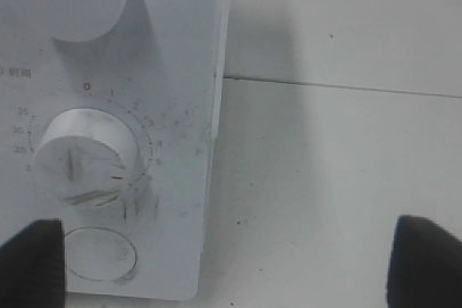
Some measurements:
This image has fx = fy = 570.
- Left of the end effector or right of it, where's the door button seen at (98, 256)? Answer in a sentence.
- From the hand's current position, the door button seen at (98, 256) is to the left.
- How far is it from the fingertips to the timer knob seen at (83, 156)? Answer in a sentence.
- The straight-line distance between the gripper tips and the timer knob seen at (83, 156) is 105 millimetres.
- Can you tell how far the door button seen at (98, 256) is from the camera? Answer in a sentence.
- The range from the camera to the door button seen at (98, 256) is 262 millimetres.
